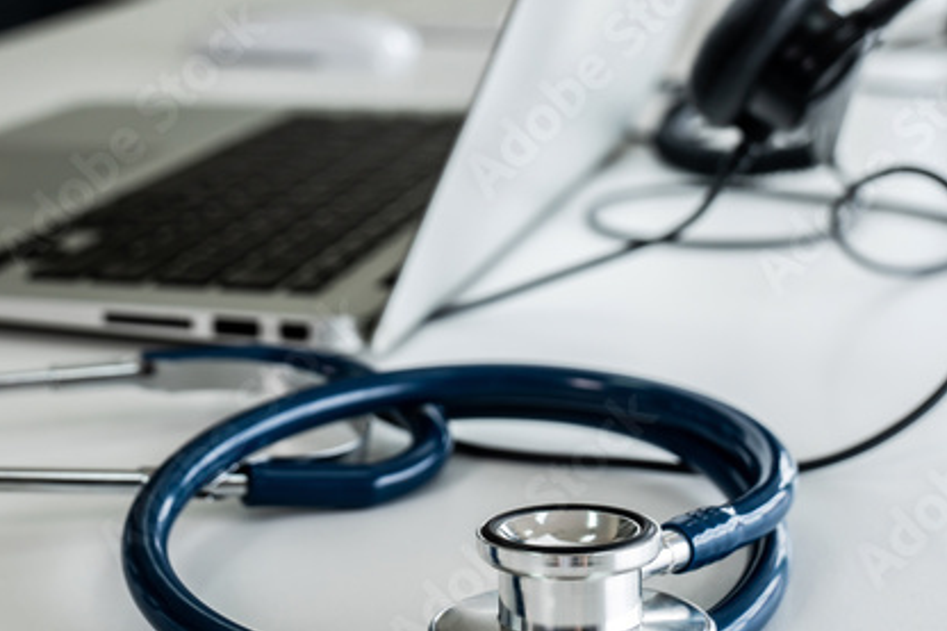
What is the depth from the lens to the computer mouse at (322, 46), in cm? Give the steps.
Edges: (197, 42), (421, 53)
True span across the line of sight ≈ 15.3 cm
Span in the image = √((421 - 197)² + (53 - 42)²) = 224 px
Focal length ≈ 1700 px
Distance = focal length × true span / span in the image = 1700 × 15.3 / 224 = 116.1 cm
